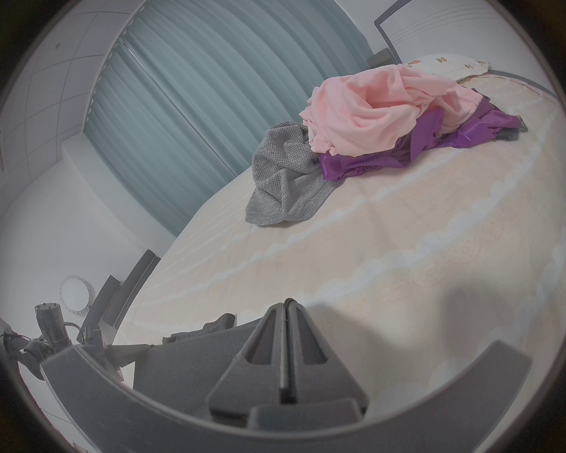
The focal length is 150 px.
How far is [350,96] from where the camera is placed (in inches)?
3.91

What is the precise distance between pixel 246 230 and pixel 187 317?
0.18 m

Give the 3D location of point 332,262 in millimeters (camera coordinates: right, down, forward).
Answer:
(41, 30, 121)

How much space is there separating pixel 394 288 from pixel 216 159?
1.71m

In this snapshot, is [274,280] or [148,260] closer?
[274,280]

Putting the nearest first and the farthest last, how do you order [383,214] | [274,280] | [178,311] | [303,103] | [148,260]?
[383,214] → [274,280] → [178,311] → [303,103] → [148,260]

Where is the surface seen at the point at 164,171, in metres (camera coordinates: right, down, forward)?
(-1.442, -0.681, 1.520)

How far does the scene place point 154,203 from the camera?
6.090ft

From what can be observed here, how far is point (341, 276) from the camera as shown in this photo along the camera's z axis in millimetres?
107

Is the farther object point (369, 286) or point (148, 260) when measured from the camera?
point (148, 260)

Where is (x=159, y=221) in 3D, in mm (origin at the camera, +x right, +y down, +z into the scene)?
(-2008, -86, 2084)

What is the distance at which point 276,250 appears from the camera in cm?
17.8

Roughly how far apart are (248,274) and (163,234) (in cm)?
267.1

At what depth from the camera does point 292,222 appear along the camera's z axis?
0.20m

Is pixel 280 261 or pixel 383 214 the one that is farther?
pixel 280 261

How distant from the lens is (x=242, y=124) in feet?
3.91

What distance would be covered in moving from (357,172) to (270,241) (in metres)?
0.15

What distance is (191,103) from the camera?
3.453 feet

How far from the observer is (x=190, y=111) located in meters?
1.10

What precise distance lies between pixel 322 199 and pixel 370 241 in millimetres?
94

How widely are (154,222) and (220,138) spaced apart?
180.1 centimetres

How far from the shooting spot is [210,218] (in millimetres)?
587

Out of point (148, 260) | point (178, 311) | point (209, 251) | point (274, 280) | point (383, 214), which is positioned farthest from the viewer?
point (148, 260)
